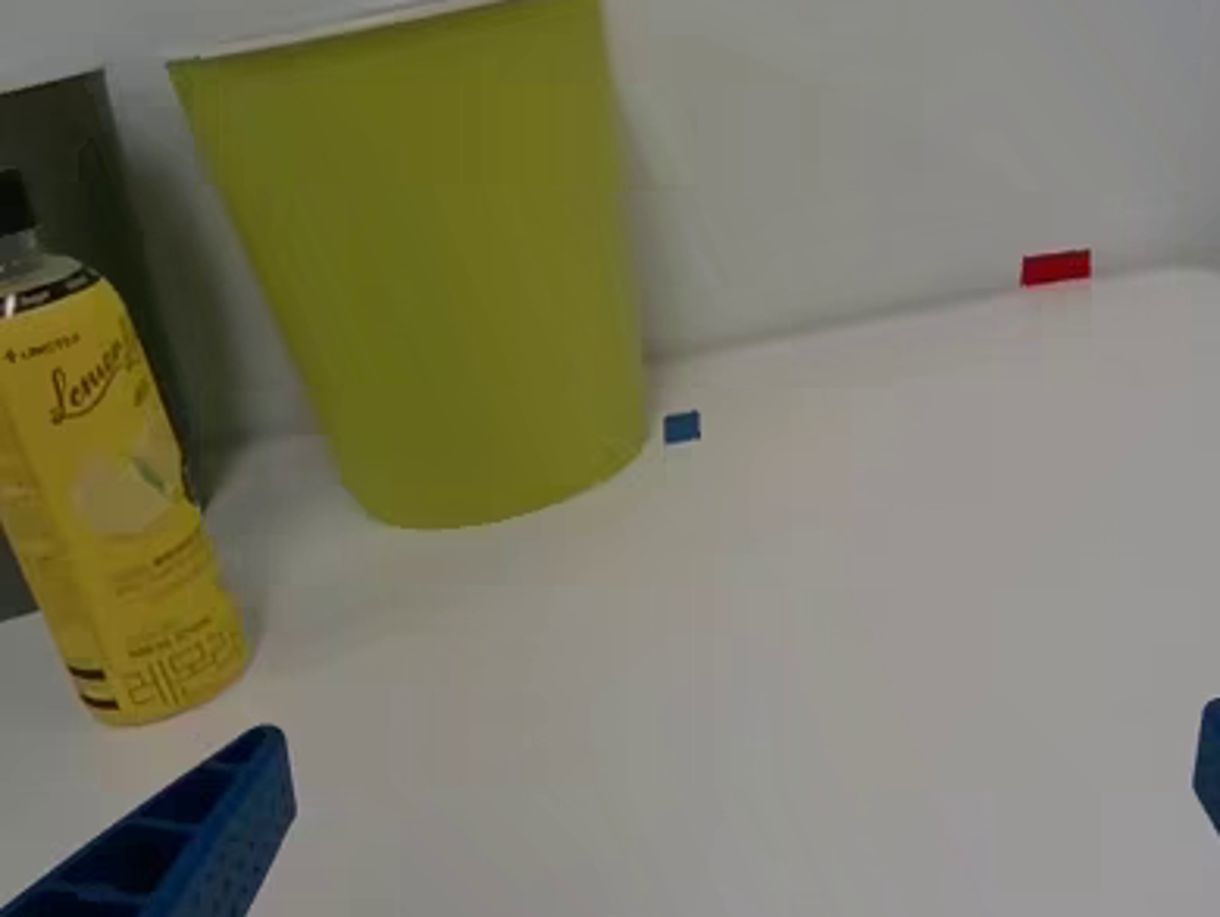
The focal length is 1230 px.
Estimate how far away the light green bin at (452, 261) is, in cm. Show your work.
True size ~ 22.6 cm
Edge pixels: (383, 26), (475, 522)
Size in pixels = sqrt((475 - 383)**2 + (522 - 26)**2) = 504 px
Distance = focal length * true size / size in pixels = 1230 * 22.6 / 504 = 55.2 cm
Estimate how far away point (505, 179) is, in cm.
51.9
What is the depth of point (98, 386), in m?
0.42
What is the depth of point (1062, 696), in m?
0.39
